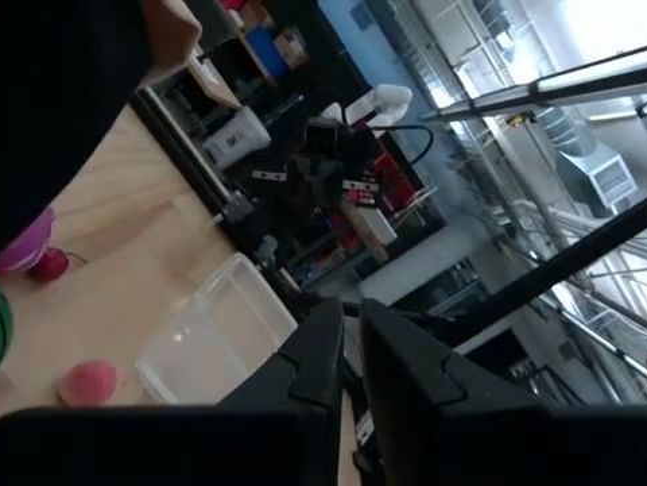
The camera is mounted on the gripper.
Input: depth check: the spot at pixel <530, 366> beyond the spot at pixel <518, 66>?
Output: Yes.
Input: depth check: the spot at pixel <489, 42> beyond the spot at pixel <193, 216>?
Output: Yes.
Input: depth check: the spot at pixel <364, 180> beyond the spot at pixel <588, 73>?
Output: No.
